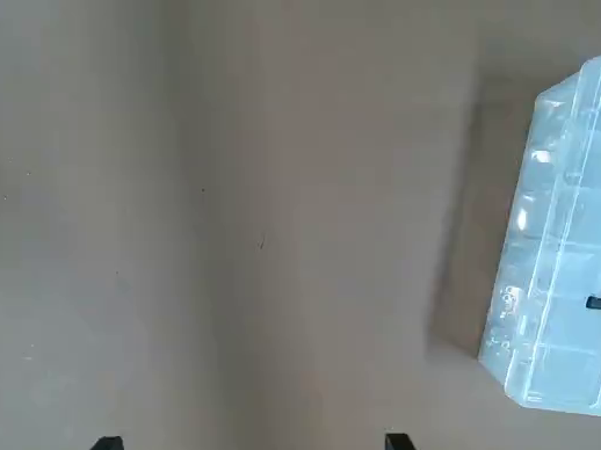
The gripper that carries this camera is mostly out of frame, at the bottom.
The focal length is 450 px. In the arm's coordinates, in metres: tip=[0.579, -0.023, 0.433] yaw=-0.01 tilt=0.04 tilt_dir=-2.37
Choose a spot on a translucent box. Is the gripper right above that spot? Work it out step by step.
Translucent box: pixel (562, 324)
Going straight down, the gripper lands at: (286, 275)
Error right in the image ≈ 0.295 m
Error up in the image ≈ -0.039 m
Image right, in the arm's axes = (cos(yaw), sin(yaw)) = (cos(-0.01), sin(-0.01)) = (1.000, -0.010)
Image up, in the arm's axes = (-sin(yaw), cos(yaw)) = (0.010, 1.000)
Move = error right × image right + error up × image up = 0.295 × (1.000, -0.010) + (-0.039) × (0.010, 1.000) = (0.295, -0.042) m
New position = tip + move = (0.579, -0.023) + (0.295, -0.042) = (0.874, -0.065) m
Distance to move = √(0.295² + (-0.042)²) = 0.298 m
Lined up (within 0.02 m)? 0.298 ≥ 0.02, so no
